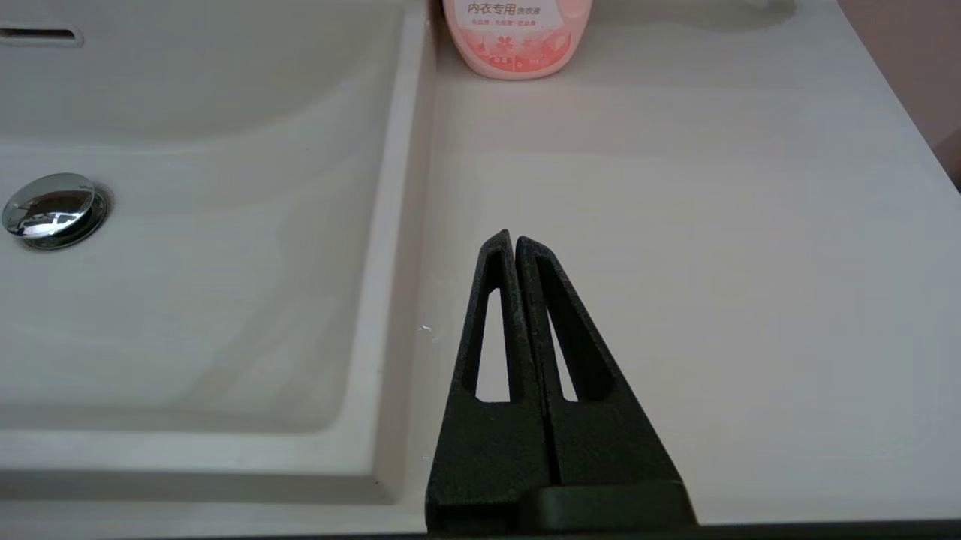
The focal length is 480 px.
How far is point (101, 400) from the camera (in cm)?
31.4
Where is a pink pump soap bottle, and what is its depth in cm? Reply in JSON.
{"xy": [515, 34], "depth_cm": 35.2}
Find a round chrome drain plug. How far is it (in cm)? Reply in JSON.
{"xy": [55, 211], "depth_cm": 38.2}
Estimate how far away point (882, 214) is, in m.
0.321
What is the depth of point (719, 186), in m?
0.332
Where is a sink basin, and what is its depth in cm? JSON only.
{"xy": [208, 331], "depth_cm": 33.0}
